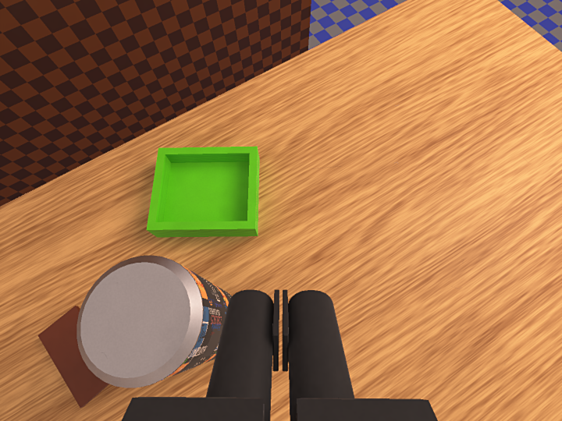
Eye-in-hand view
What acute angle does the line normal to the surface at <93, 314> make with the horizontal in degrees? 90
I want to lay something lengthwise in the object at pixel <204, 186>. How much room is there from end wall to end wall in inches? 3
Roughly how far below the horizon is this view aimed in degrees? 70
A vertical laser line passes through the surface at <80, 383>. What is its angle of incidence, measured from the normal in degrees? 0
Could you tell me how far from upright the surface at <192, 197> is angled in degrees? 90
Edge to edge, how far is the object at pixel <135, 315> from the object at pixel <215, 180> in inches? 2
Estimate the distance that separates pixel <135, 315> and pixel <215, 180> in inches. 7
